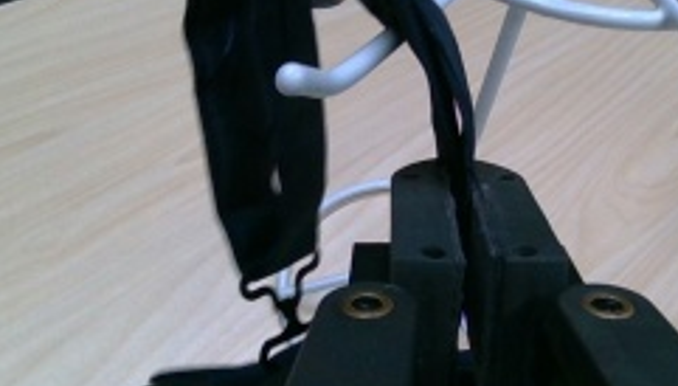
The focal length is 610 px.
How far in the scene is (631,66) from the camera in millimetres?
439

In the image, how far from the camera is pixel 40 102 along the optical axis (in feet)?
1.174

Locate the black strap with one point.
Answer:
[265,116]

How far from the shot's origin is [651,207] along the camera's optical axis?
353mm

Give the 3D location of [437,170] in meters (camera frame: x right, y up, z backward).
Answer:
(0.019, 0.004, -0.114)

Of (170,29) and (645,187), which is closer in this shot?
(645,187)

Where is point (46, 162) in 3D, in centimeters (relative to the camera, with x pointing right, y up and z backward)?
(-14.8, 1.5, -33.3)

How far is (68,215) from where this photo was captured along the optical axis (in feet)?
1.028

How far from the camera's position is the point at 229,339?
0.280m

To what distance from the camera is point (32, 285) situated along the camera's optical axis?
11.35 inches

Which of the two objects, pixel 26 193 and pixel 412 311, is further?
pixel 26 193

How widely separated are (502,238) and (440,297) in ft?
0.042

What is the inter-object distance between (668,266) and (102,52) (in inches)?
14.04

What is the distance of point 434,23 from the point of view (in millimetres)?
91

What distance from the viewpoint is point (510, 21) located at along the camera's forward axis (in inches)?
6.67

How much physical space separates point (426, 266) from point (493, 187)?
0.028 meters

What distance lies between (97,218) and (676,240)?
318 mm

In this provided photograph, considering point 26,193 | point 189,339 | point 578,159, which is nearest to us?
point 189,339
